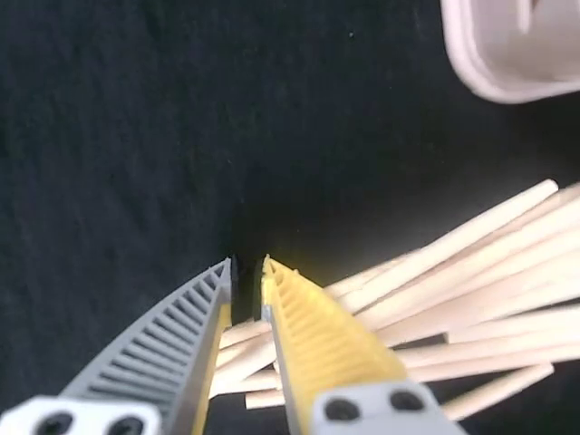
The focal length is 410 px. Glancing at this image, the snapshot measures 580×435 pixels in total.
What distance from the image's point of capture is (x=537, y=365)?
14.3cm

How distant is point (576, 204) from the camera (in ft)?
0.416

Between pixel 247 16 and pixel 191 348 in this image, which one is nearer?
pixel 191 348

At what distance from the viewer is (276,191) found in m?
0.135

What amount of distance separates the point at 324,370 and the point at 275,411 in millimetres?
75

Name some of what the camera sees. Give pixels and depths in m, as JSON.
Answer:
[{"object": "loose chopsticks", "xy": [454, 290], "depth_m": 0.134}]

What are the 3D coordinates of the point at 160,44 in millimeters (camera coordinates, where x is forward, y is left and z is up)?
(124, 36, 50)

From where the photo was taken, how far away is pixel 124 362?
0.287 ft

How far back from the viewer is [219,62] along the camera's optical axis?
0.126 metres

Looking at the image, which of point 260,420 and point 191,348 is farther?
point 260,420

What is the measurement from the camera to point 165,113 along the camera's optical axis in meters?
0.129

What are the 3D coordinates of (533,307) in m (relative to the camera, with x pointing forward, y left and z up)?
(0.136, -0.083, -0.031)

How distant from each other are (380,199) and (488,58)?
2.06 inches

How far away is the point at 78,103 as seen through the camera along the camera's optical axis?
0.421 ft

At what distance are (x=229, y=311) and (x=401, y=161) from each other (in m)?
0.071

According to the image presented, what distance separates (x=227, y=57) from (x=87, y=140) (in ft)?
0.169

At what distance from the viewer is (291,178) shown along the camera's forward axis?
13.4cm
